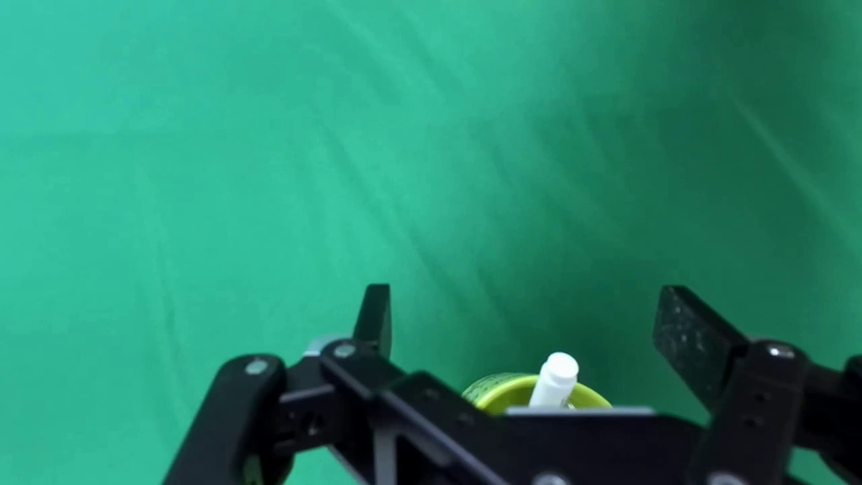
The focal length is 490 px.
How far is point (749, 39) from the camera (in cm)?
36.9
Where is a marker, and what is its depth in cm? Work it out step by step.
Pixel: (554, 380)
Edges: (539, 377), (572, 389)
Apparent size = √((572 - 539)² + (389 - 377)²) = 35 px
Real size ≈ 1.4 cm
Distance = focal length · real size / apparent size = 490 · 1.4 / 35 = 19.6 cm
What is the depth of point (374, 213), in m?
0.336
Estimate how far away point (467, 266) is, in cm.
32.9
